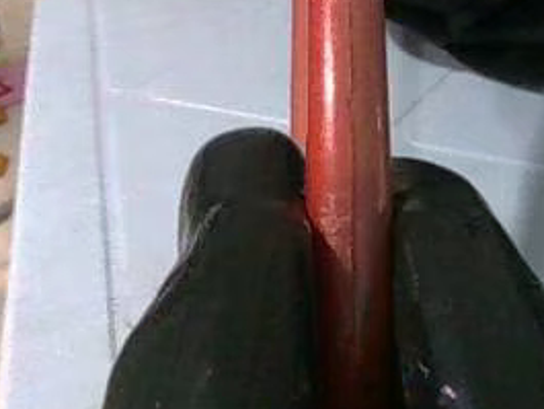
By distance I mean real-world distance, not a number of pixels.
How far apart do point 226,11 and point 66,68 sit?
84 millimetres

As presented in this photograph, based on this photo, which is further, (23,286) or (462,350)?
(23,286)

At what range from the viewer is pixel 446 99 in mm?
301

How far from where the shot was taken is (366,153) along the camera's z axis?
0.080 metres

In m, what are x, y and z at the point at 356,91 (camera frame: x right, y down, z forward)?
(0.008, -0.011, 0.082)

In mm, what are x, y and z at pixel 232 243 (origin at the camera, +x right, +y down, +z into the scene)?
(-3, 3, 70)

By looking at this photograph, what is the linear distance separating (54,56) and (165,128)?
9.8 centimetres

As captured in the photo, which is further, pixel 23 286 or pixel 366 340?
pixel 23 286

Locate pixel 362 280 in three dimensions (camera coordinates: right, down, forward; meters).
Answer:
(0.008, 0.007, 0.075)

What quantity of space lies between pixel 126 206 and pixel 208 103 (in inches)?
2.69

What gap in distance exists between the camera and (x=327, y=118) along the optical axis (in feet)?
0.268

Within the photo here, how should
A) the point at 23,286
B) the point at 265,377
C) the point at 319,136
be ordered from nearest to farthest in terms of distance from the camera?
the point at 265,377 → the point at 319,136 → the point at 23,286

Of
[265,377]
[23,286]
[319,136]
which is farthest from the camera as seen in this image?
[23,286]

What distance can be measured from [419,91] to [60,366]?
165 millimetres

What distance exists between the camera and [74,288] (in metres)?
0.239

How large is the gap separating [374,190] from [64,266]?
183mm

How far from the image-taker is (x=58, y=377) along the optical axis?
0.212m

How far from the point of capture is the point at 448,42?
0.301 meters

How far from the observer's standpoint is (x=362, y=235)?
7.7cm

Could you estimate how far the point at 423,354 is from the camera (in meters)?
0.064

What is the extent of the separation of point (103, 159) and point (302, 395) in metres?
0.244

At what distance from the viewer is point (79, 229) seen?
0.261 meters

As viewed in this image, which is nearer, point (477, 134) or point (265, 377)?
point (265, 377)
